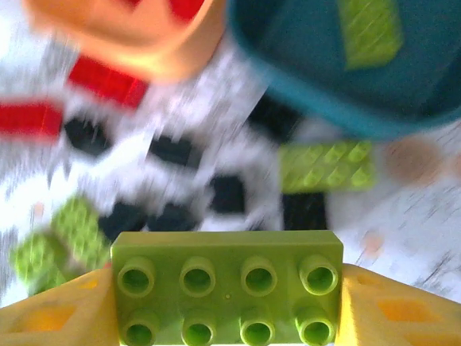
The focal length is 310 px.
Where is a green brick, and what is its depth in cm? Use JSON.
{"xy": [195, 289], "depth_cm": 8.0}
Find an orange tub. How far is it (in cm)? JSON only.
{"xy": [68, 9], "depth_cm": 28.0}
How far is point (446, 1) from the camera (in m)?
0.241
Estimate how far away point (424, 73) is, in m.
0.232
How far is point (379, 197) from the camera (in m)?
0.222
